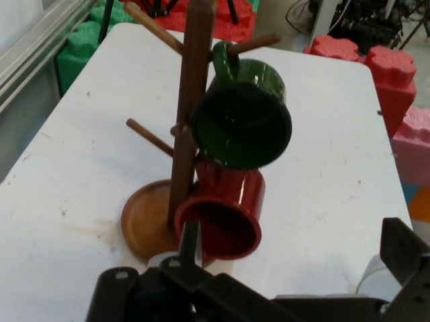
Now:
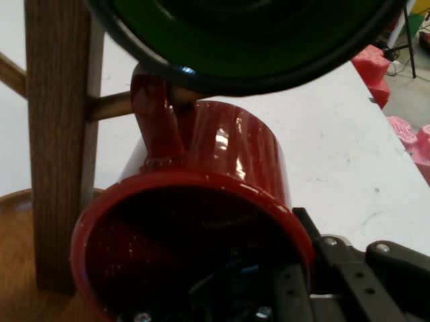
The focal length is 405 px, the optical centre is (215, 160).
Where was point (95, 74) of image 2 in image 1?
[196, 149]
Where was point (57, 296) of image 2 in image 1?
[175, 231]
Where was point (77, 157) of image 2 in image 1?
[188, 177]
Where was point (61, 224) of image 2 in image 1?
[180, 201]
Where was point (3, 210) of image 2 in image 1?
[148, 191]
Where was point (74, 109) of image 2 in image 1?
[189, 162]
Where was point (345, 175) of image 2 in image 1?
[340, 172]
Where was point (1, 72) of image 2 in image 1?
[163, 147]
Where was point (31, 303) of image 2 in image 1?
[165, 234]
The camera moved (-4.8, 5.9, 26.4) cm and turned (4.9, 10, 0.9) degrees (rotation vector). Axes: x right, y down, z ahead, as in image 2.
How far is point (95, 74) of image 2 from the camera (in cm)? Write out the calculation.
Match in image 1: (196, 149)
Lens distortion: small
Without the rotation = (196, 149) rotated by (-4.9, -10, -0.9) degrees = (124, 185)
Parallax in y = 185 - 74 = 111 px
Pixels from centre = 185 - 160 = 25 px
Depth = (focal length * move down - pixels from centre * move ahead) / parallax = (405 * 5.9 - 25 * 26.4) / 111 = (2389.5 - 660) / 111 = 1729.5 / 111 = 15.6 cm
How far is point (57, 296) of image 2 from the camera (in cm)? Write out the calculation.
Match in image 1: (175, 231)
Lens distortion: small
Without the rotation = (175, 231) rotated by (-4.9, -10, -0.9) degrees = (102, 272)
Parallax in x = 102 - 57 = 45 px
Pixels from centre = 102 - 215 = -113 px
Depth = (focal length * move right - pixels from centre * move ahead) / parallax = (405 * (-4.8) - (-113) * 26.4) / 45 = (-1944 - (-2983.2)) / 45 = 1039.2 / 45 = 23.1 cm
